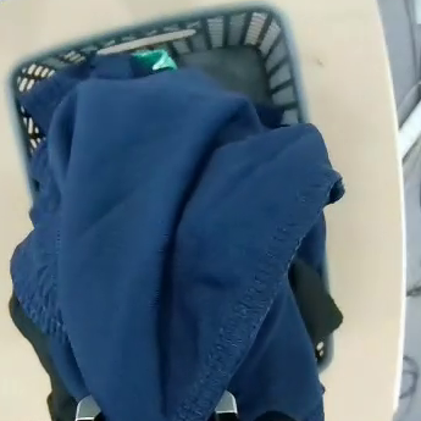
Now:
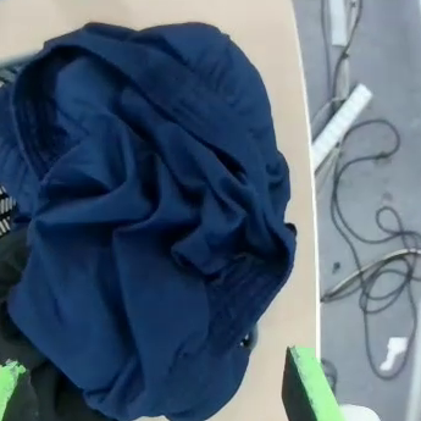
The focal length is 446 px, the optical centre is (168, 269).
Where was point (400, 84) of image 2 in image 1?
out of view
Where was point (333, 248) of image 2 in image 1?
out of view
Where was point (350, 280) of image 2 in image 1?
out of view
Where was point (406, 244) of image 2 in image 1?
out of view
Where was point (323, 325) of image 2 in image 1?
[408, 320]
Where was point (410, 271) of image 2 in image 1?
out of view
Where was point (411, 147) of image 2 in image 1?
out of view
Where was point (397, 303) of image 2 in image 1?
out of view
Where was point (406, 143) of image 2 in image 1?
out of view
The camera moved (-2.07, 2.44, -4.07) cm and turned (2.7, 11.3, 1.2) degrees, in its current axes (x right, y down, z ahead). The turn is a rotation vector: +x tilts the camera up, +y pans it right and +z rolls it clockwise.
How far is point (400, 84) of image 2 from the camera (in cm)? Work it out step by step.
Match in image 1: out of view, so can't triangulate
Depth by eye ≈ 132.1 cm
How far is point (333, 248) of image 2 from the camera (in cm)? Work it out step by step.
Match in image 1: out of view, so can't triangulate
Depth by eye ≈ 147.3 cm
